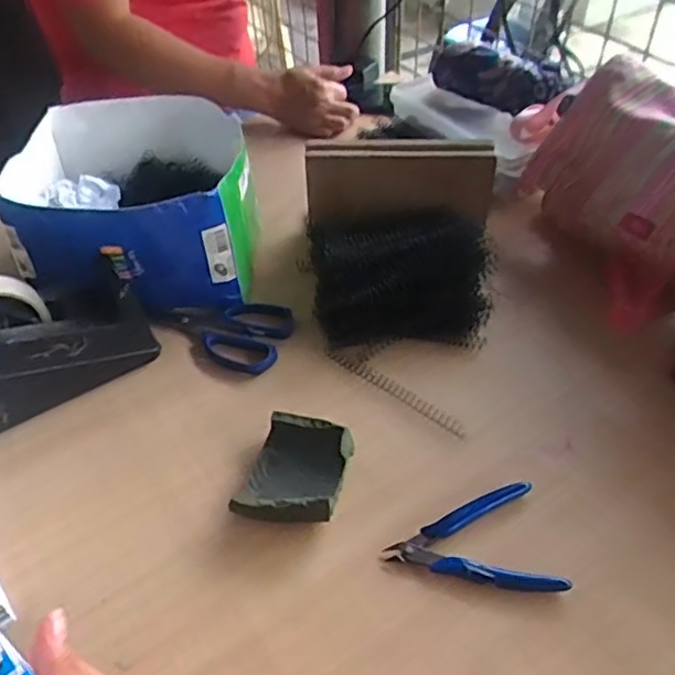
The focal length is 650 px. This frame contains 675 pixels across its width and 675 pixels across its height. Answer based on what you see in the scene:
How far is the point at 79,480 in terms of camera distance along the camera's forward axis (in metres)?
0.547

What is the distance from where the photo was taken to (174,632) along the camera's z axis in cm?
45.2

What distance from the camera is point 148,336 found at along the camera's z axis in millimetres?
608

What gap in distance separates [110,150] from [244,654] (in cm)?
55.4

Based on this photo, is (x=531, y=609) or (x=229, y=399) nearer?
(x=531, y=609)

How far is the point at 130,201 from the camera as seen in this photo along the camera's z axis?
29.83 inches

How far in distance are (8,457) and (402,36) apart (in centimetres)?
88.4

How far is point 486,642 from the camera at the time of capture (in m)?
0.438

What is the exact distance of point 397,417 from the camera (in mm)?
577

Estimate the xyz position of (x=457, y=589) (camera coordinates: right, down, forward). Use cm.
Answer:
(8.5, 17.9, 46.6)

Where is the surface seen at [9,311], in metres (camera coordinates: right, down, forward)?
(-0.275, -0.022, 0.548)

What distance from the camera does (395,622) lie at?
45.0 cm

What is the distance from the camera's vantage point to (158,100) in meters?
0.744

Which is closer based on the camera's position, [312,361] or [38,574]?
[38,574]

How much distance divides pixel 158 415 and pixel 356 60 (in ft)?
2.299

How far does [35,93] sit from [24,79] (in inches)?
1.94

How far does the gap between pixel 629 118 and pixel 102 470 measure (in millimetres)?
570

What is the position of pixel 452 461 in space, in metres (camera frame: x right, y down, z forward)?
(0.097, 0.105, 0.553)

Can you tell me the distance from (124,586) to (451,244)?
1.340 ft

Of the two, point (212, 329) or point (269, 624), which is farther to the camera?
point (212, 329)

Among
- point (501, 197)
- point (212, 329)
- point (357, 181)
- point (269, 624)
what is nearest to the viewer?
point (269, 624)

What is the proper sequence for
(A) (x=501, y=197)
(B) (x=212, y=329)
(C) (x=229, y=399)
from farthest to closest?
(A) (x=501, y=197)
(B) (x=212, y=329)
(C) (x=229, y=399)

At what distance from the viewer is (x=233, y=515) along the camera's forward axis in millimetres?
501
